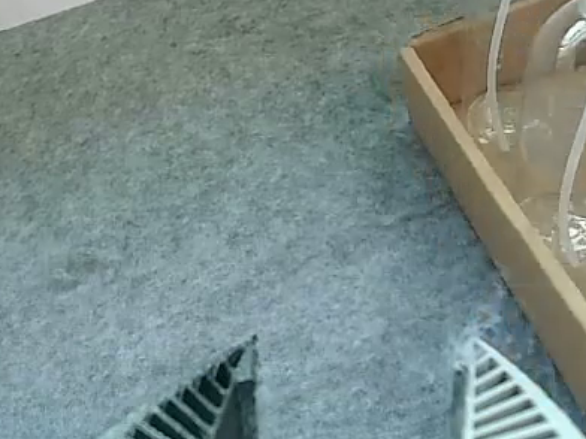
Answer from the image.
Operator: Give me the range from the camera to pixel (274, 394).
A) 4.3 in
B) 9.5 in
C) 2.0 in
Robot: B)
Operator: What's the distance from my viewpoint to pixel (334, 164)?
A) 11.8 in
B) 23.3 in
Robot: A)
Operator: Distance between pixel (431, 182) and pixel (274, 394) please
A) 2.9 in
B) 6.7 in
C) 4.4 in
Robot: C)
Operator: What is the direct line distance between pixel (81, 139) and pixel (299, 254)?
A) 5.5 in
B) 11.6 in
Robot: A)
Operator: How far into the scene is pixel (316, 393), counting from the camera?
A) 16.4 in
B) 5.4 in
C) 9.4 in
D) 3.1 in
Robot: C)
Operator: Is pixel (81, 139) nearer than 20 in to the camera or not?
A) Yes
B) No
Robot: A)
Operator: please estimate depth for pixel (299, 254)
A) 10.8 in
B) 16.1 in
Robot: A)
